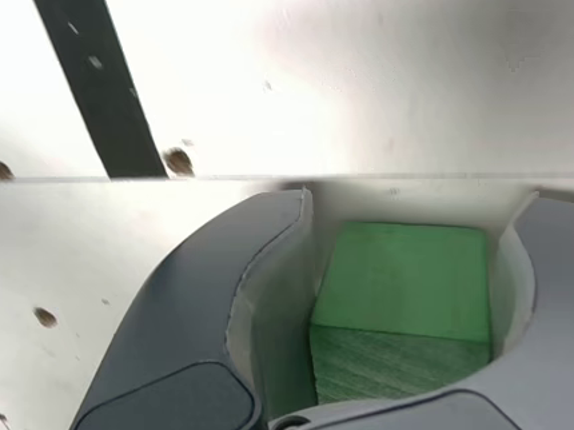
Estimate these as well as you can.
depth at the spot at [377, 226] = 0.140 m
the spot at [275, 6] vs the spot at [203, 179] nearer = the spot at [275, 6]
the spot at [523, 23] range from camera = 0.108 m
